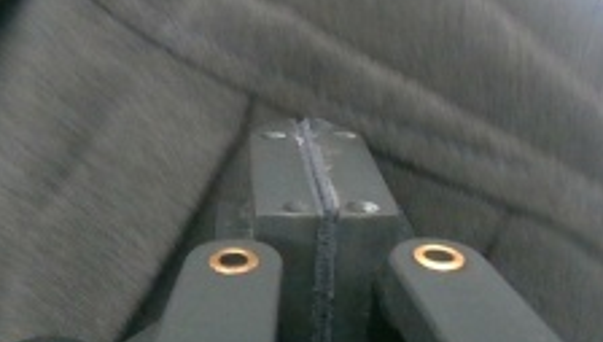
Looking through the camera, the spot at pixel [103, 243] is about 13 cm away.
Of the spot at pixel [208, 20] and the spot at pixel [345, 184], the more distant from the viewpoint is the spot at pixel [208, 20].
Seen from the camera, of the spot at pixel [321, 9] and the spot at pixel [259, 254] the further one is the spot at pixel [321, 9].
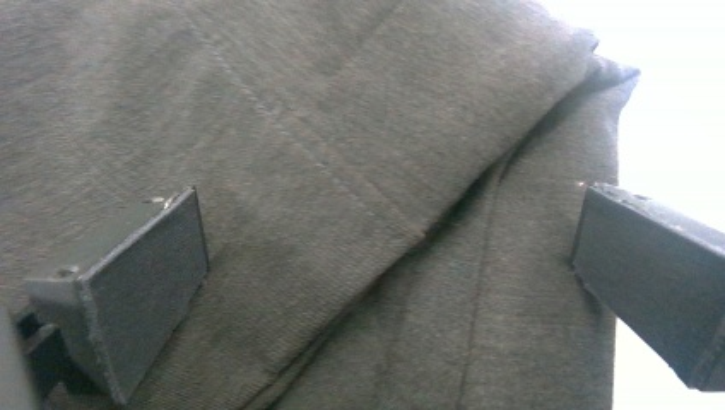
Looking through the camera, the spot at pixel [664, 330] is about 7 cm away.
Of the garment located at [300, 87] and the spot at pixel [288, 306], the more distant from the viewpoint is the garment located at [300, 87].
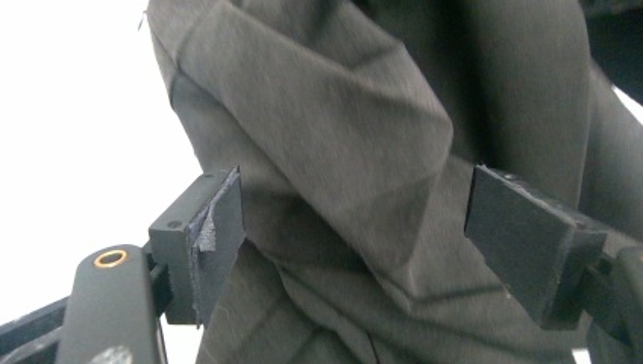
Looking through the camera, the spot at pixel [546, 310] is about 7 cm away.
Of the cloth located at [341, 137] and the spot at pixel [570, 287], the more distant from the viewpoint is the cloth located at [341, 137].
